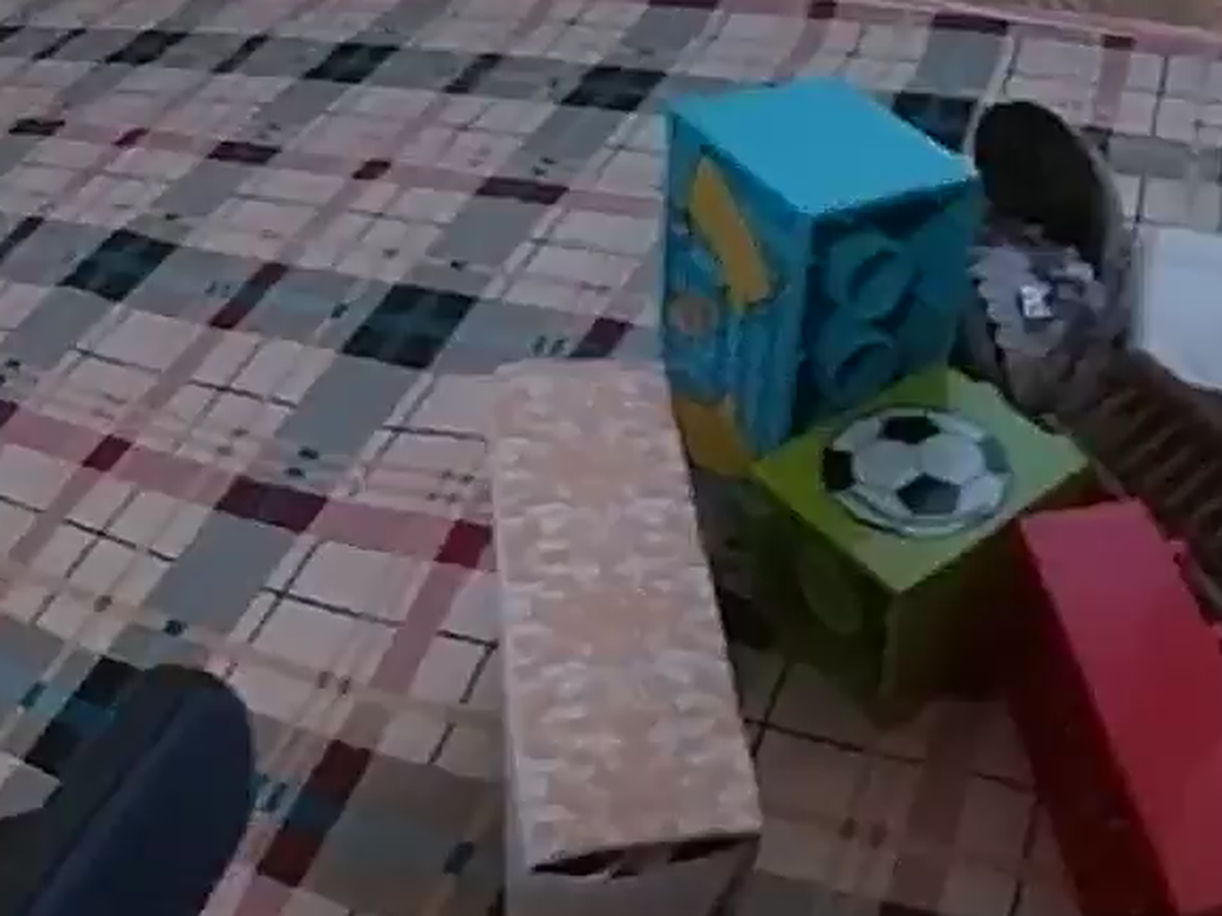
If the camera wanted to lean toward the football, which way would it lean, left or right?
right
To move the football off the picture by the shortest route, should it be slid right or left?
right
